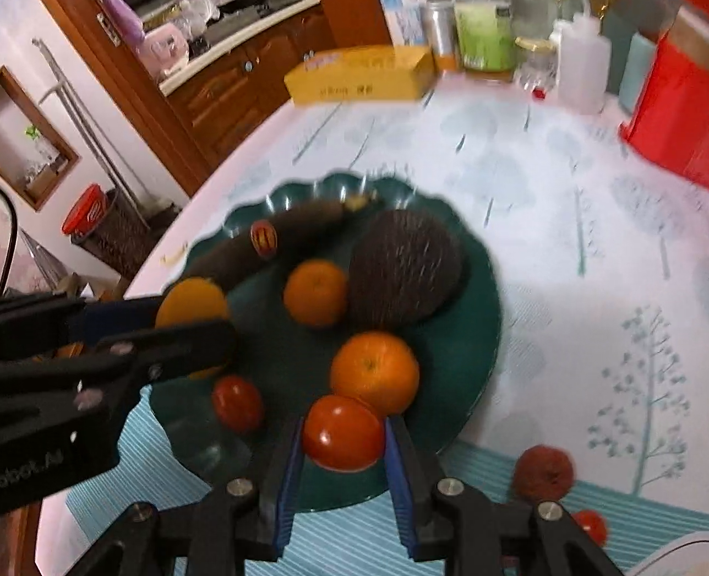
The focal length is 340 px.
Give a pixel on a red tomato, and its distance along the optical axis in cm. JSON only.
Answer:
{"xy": [342, 432], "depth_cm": 10.3}

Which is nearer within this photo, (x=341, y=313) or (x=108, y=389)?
(x=108, y=389)

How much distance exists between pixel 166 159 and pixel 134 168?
0.940ft

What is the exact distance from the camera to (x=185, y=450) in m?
0.167

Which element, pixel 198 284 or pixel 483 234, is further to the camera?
pixel 483 234

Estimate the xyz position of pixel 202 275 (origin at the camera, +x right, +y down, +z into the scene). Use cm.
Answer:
(-8.7, -0.9, 18.1)

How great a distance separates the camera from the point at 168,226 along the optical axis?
3.958ft

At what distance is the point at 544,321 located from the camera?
0.605ft

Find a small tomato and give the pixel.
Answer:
(590, 527)

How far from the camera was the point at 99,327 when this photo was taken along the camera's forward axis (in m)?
0.107

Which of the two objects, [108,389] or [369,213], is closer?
[108,389]

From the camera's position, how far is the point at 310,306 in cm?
18.6

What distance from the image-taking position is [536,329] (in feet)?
0.602

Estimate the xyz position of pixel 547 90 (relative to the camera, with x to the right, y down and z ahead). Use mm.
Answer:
(243, -263, 324)

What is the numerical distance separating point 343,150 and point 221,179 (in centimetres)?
14.7

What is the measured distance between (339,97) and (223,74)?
0.997 meters

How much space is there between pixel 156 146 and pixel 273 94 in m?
0.652

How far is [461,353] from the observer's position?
17.2cm

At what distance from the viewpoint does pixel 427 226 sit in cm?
17.1

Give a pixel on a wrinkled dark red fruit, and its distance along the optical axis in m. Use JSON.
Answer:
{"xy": [543, 474], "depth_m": 0.119}
